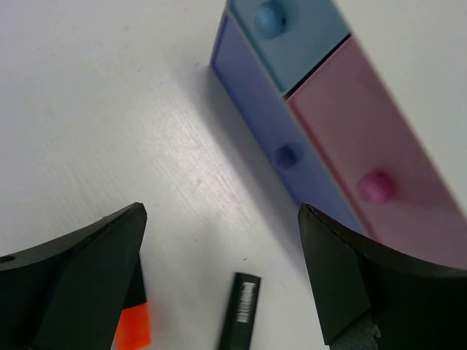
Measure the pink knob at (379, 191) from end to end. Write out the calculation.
Physical size ≈ 1.8 cm
Opposite edges: (364, 176), (388, 200)
Size in pixels = √((388 - 364)² + (200 - 176)²) = 34 px
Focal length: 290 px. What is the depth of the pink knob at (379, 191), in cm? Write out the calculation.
Distance from the camera = focal length · physical size / size in pixels = 290 · 1.8 / 34 = 15.4 cm
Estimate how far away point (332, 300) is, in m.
0.10
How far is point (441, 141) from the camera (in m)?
0.13
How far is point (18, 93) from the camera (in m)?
0.23
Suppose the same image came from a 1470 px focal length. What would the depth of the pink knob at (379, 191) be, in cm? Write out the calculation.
Distance from the camera = focal length · physical size / size in pixels = 1470 · 1.8 / 34 = 77.8 cm
